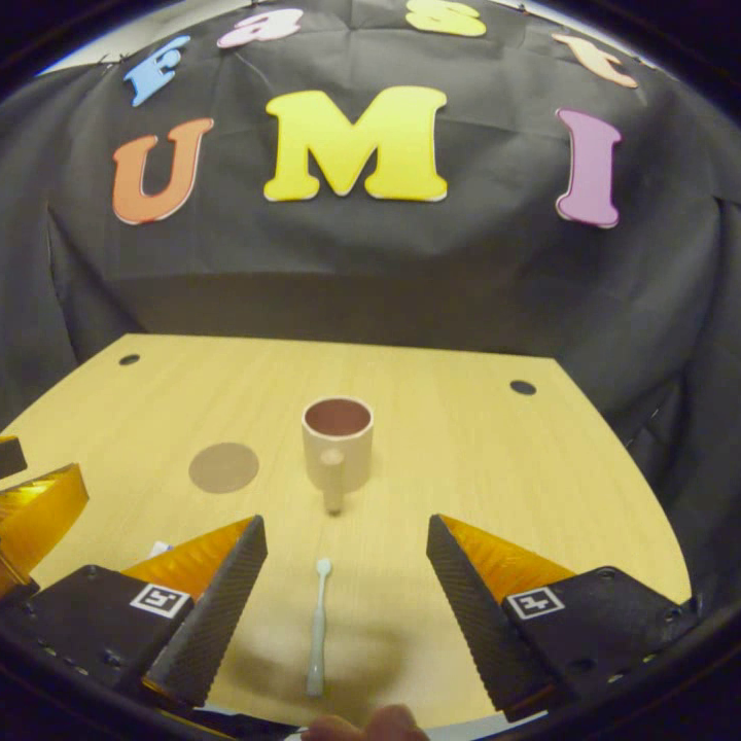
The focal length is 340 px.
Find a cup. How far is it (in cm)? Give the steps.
Position in the image: (336, 439)
Endpoints: (305, 456), (371, 456)
Apparent span = 371 - 305 = 66 px
Physical span ≈ 6.6 cm
Depth = focal length * physical span / apparent span = 340 * 6.6 / 66 = 34.0 cm
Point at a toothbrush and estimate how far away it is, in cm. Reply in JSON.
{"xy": [317, 625], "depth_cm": 22.7}
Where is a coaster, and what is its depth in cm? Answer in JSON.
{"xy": [224, 466], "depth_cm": 40.2}
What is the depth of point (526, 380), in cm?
58.3
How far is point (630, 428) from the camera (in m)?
0.69
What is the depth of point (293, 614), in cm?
23.6
